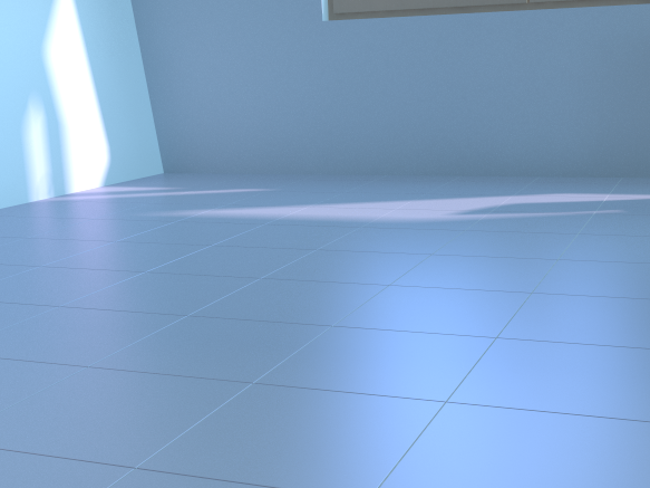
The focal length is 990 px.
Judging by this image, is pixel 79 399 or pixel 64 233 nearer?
pixel 79 399

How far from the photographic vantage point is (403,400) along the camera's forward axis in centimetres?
164

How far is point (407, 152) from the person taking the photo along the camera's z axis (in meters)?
4.61

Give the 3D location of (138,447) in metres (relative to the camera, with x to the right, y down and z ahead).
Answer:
(-0.28, 0.31, 1.48)

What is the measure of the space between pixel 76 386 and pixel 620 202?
2416mm

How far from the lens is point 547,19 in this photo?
4.27 m

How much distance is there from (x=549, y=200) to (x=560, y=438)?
2361 mm

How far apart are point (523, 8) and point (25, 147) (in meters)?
2.22

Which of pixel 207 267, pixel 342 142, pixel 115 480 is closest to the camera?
pixel 115 480

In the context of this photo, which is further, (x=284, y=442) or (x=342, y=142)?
(x=342, y=142)

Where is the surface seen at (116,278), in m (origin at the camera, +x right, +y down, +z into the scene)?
(-0.56, 0.09, 2.66)

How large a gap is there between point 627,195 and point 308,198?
1238 mm

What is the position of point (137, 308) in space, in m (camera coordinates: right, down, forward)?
(-0.44, 0.15, 2.32)

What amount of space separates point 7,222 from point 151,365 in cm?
202

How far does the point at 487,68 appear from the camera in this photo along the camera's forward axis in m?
4.40

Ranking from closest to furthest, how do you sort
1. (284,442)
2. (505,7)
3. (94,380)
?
(284,442) → (94,380) → (505,7)

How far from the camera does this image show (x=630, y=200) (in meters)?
3.65

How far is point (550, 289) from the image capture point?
2355mm

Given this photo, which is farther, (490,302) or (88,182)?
(88,182)

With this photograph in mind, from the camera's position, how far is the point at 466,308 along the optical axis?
7.25 feet

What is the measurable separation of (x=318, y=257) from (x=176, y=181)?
6.73 ft

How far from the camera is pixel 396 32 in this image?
4.52m

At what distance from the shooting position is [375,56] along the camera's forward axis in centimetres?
458
